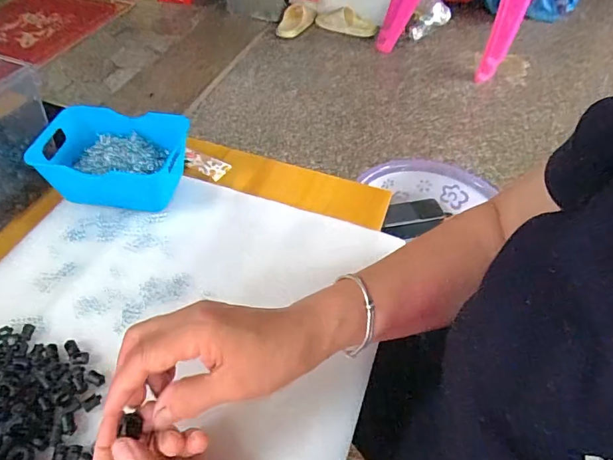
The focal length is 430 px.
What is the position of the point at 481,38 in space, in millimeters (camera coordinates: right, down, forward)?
(751, -830, 1940)

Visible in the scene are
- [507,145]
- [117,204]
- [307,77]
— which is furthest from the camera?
[307,77]

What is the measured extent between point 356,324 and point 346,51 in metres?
1.68

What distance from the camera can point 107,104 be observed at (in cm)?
145.1

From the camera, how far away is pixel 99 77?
142.2 cm

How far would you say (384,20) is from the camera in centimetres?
174.5

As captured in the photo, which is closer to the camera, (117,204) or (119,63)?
(117,204)

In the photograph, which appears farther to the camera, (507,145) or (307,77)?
(307,77)

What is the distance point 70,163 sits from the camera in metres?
0.46

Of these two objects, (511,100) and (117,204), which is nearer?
(117,204)

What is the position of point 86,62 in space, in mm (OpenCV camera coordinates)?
(-733, -558, 1374)

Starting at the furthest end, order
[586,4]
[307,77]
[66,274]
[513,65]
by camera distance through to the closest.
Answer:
[586,4] → [513,65] → [307,77] → [66,274]

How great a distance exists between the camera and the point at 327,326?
291mm

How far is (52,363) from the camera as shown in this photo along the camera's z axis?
1.122 feet

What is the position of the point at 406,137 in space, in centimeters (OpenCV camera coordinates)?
(32.2, -29.9, 143.4)

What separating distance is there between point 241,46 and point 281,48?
178 millimetres

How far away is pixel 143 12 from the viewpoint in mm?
1564

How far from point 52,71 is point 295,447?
4.627 ft

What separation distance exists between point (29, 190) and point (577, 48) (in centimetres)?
218.5

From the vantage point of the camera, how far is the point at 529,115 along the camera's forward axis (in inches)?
61.89

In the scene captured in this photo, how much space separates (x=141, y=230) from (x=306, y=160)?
910 mm

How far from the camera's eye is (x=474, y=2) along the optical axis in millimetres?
1869

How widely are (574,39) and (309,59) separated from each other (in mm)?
1202
